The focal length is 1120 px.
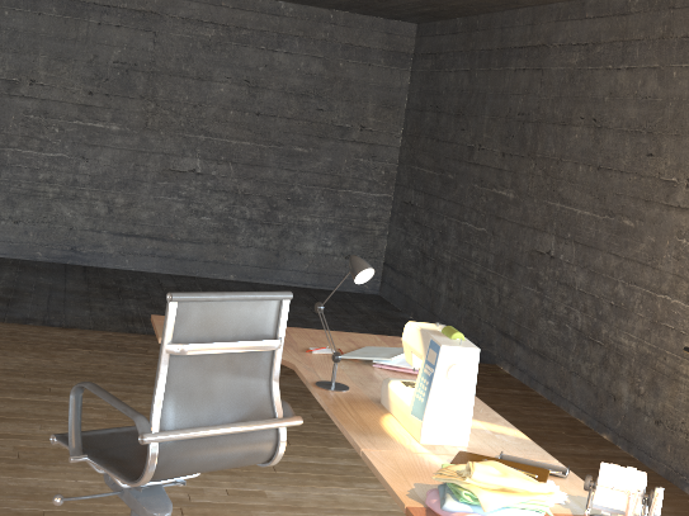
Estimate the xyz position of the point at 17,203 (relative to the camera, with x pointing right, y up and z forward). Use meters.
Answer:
(-2.85, 0.48, 9.81)

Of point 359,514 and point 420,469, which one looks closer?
point 420,469

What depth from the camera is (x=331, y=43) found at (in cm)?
1025

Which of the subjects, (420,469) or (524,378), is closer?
(420,469)

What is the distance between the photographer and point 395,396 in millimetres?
3226

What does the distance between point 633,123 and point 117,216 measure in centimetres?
527

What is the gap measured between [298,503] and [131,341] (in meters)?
2.68

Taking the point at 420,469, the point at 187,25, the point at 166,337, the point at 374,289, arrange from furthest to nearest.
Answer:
the point at 374,289
the point at 187,25
the point at 166,337
the point at 420,469

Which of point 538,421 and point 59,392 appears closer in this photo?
point 59,392

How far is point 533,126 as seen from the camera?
7.60 m

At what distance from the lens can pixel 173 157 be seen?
10.1m

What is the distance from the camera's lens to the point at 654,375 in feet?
19.2

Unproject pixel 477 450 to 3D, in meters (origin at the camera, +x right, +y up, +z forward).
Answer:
(0.35, -0.50, 3.01)

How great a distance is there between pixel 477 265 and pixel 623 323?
225cm

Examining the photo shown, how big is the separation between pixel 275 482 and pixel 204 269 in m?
5.62

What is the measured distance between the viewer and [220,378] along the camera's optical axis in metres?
3.29

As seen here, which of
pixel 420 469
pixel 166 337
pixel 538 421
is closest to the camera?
pixel 420 469

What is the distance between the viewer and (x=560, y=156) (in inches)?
282

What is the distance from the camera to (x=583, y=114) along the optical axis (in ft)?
22.6

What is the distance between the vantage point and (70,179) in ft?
32.4

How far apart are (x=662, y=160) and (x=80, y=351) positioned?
3.44 meters

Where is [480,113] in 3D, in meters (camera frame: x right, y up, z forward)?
(1.05, 1.12, 8.60)

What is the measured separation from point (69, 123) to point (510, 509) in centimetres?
808
